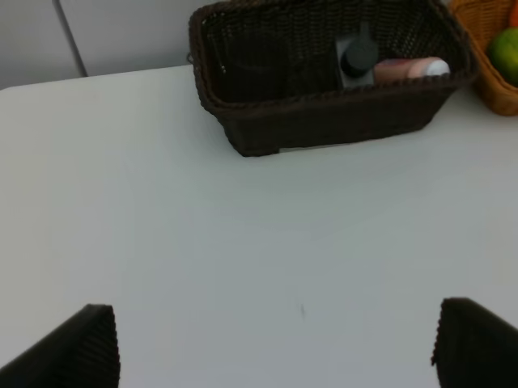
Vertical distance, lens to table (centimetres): 45.2
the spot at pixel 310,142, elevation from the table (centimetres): 1.9
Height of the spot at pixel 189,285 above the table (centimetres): 0.0
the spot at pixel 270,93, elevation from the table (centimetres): 7.4
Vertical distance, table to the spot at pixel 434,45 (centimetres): 5.8
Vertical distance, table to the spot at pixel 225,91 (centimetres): 4.4
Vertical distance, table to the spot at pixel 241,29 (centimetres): 6.4
